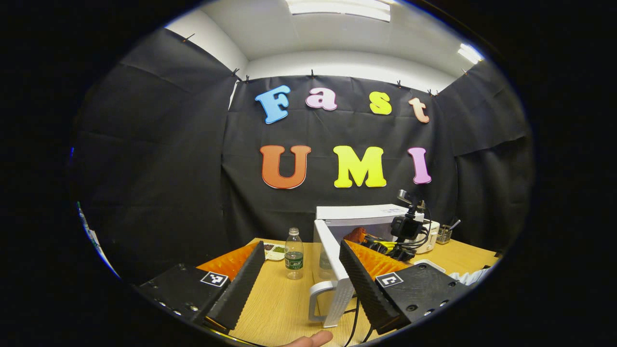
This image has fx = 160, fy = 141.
Can you see whether point (264, 120) or point (192, 252) is farther from the camera? Reply in plain English.
Answer:
point (264, 120)
Can you see whether point (333, 79) or point (217, 152) is farther from the camera? Reply in plain English.
Answer:
point (333, 79)
Can you tell how far point (402, 92) is from the camera? Reply in plain English.
Answer:
That's 0.945 meters.
Depth to point (291, 219), please. Reply in plain English.
Answer:
0.845 meters, roughly.
how far away is point (333, 79) from point (291, 219)
Reply in plain English.
Answer:
~1.180 meters
What's the depth to point (437, 164)? Reply in plain English.
Answer:
Approximately 0.840 meters.
